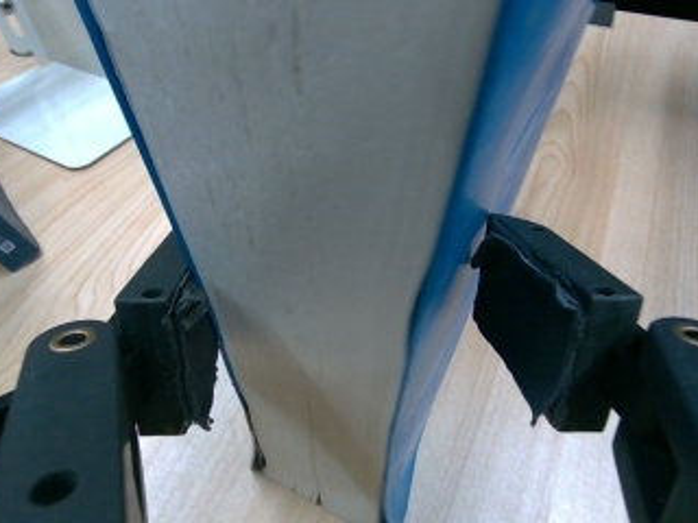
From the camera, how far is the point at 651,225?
0.775 feet

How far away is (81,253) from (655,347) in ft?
0.75

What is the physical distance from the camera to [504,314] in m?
0.09

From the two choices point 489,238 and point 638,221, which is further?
point 638,221

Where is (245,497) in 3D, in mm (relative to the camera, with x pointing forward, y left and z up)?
(151, 34, -76)

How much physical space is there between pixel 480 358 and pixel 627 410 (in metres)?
0.11

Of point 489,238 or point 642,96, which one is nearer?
point 489,238

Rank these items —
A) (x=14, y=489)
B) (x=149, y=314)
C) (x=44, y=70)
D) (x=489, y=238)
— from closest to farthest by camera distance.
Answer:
(x=14, y=489)
(x=149, y=314)
(x=489, y=238)
(x=44, y=70)

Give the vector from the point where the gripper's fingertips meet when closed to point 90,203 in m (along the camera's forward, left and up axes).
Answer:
(0.132, 0.142, 0.033)

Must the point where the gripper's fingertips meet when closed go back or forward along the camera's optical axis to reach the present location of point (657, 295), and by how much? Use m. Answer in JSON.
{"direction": "forward", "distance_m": 0.095}

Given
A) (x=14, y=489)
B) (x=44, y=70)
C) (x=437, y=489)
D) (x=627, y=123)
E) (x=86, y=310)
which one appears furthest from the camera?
(x=44, y=70)

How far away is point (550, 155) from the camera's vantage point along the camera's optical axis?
274 millimetres

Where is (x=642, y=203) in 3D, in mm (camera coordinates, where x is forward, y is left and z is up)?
(247, -149, 29)

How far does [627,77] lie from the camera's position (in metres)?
0.33

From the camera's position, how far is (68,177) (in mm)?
259

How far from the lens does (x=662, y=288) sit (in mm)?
210

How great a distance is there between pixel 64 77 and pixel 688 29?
477 mm

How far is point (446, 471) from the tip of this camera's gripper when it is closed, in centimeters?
8.6

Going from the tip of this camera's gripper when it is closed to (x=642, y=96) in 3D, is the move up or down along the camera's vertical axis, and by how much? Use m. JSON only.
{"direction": "up", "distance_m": 0.109}

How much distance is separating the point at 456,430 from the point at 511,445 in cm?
1.8

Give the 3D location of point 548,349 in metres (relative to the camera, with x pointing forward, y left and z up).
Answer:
(0.080, -0.033, -0.015)

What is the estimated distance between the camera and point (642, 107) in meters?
0.31

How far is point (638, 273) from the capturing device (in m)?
0.21

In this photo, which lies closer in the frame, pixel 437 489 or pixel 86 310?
pixel 437 489

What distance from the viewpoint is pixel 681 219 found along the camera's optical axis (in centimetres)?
24.0

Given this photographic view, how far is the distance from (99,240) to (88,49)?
0.17 metres

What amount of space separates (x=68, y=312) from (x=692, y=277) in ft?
0.89
